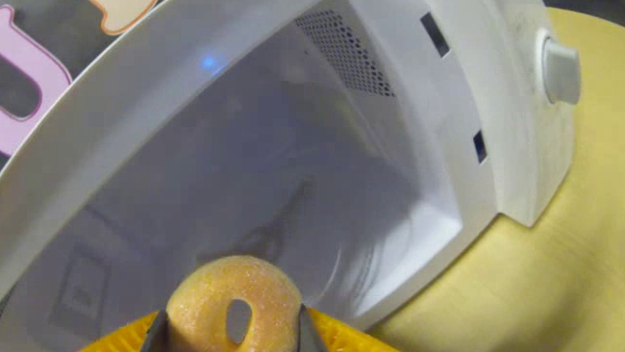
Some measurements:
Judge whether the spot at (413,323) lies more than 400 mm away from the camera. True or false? false
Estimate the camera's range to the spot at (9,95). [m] roughly 0.309 m
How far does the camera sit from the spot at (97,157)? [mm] roughly 73 mm
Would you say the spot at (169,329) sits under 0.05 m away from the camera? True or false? false
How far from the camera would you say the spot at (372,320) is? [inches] roughly 7.8 in
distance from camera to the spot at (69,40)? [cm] roughly 33.1 cm
